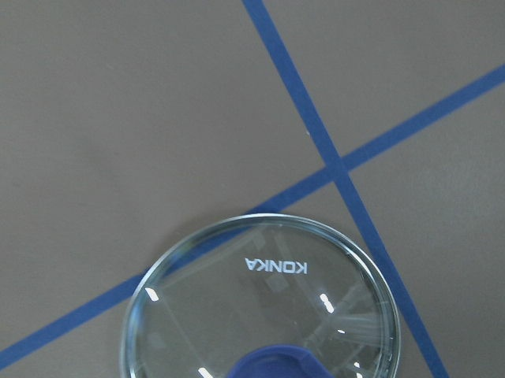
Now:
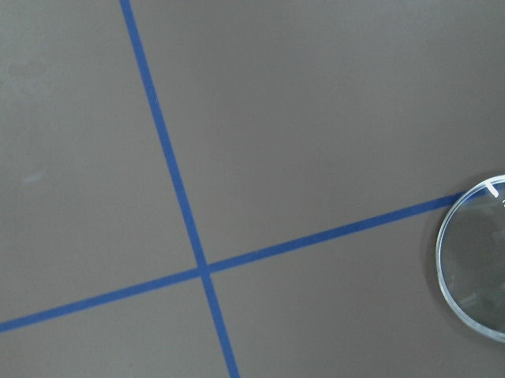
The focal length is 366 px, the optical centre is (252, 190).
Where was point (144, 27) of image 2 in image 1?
out of view
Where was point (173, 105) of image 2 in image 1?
out of view
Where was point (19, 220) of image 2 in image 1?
out of view
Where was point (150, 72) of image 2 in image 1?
out of view
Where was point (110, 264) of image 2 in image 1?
out of view
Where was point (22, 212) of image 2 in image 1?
out of view
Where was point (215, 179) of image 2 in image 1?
out of view
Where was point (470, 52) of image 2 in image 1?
[142, 18]
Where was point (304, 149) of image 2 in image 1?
out of view
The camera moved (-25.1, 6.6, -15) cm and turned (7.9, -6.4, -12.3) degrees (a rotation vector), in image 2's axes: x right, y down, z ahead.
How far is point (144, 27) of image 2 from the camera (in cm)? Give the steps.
In image 1: out of view, so can't triangulate
Estimated depth ≈ 38.9 cm
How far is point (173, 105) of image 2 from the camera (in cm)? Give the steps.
In image 1: out of view, so can't triangulate
Estimated depth ≈ 38.7 cm
